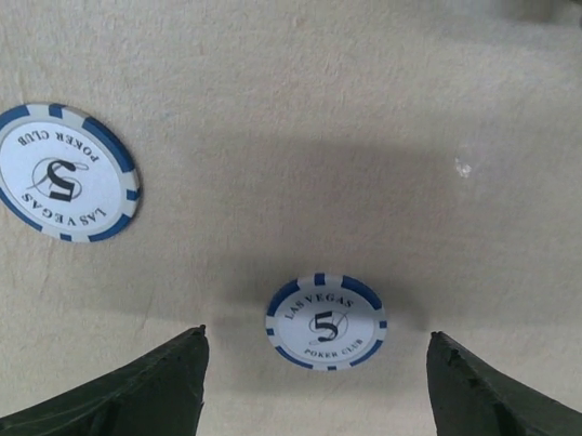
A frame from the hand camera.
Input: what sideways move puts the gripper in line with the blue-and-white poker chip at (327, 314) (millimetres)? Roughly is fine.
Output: Right by 3 millimeters
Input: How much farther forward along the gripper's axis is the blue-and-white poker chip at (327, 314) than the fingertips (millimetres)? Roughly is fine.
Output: 9 millimeters
